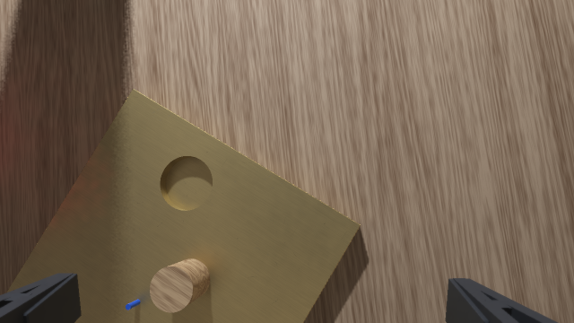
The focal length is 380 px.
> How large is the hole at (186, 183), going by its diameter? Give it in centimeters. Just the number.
4
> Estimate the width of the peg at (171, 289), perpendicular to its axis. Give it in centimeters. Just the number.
3
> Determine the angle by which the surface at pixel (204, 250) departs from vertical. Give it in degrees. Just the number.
90
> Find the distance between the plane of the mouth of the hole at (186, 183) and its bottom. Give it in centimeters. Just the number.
1
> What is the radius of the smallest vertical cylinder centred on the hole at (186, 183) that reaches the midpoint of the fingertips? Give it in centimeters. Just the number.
10
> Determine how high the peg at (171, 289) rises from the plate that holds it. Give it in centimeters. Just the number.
4
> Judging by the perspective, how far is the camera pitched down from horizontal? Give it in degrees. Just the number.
81
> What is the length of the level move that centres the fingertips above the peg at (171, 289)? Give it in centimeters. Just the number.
9
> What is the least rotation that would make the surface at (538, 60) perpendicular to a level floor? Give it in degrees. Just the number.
90
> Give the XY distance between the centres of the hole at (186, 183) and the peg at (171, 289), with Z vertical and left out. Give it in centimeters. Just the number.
7
